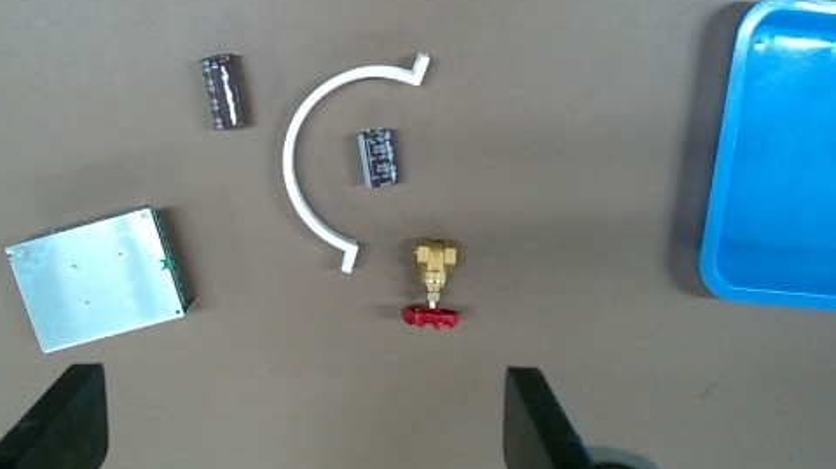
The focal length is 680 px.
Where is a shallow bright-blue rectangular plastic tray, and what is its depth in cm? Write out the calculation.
Position in the image: (805, 159)
Edges: (797, 306), (824, 0)
Apparent size = √((824 - 797)² + (306 - 0)²) = 307 px
Actual size ≈ 26.1 cm
Distance = focal length · actual size / apparent size = 680 · 26.1 / 307 = 57.8 cm
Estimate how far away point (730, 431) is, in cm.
63.3
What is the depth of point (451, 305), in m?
0.616
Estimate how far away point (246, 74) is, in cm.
58.9
